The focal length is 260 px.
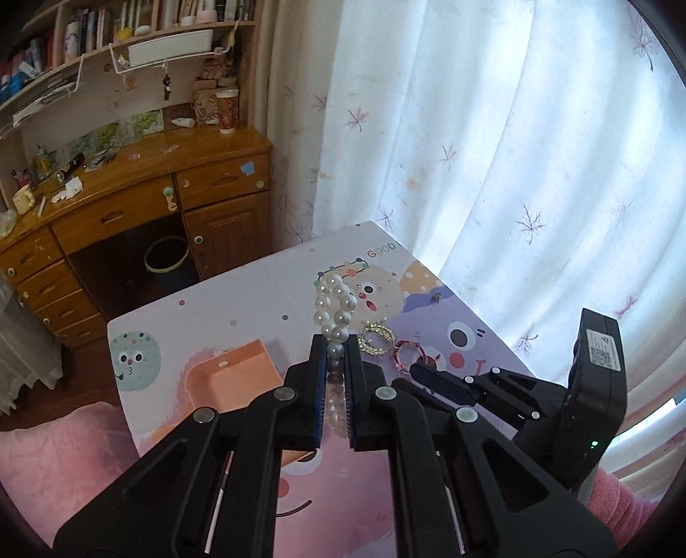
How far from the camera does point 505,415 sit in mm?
144

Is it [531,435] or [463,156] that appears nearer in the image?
[531,435]

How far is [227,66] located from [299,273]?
1.025m

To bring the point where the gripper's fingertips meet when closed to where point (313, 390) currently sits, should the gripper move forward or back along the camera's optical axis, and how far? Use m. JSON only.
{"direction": "back", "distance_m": 0.048}

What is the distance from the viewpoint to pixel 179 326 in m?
0.399

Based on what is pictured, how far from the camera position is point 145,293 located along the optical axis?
3.489ft

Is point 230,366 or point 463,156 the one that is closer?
point 230,366

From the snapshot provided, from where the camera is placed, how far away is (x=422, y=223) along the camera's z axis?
56.0cm

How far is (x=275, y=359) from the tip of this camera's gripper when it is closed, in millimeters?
302

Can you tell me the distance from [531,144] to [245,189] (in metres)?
0.870

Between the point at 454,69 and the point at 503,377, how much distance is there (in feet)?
1.565

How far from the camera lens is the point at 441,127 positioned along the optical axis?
421 millimetres

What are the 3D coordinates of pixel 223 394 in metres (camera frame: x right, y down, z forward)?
(-0.169, 0.185, 0.335)

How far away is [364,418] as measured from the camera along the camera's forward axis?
72 mm

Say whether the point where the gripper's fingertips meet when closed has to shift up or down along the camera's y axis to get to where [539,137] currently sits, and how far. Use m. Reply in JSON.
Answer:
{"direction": "up", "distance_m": 0.231}

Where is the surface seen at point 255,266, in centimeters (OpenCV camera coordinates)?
(-16.7, -0.7, 52.3)

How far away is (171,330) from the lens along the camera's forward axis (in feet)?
1.276

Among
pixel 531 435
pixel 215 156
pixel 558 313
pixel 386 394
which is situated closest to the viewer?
pixel 386 394

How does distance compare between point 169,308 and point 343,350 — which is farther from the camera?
point 169,308

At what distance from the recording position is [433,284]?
1.851ft

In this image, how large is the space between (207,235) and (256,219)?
8.03 inches

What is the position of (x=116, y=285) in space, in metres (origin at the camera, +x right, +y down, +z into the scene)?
(-1.075, 0.073, 0.955)

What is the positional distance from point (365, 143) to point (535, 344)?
23.46 inches

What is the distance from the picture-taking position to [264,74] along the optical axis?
74.8 cm

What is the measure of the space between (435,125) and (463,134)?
56 millimetres

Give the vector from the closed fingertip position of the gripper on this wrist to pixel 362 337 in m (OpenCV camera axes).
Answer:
(0.045, 0.081, 0.314)

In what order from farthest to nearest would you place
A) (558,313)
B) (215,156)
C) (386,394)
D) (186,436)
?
(215,156) → (558,313) → (386,394) → (186,436)
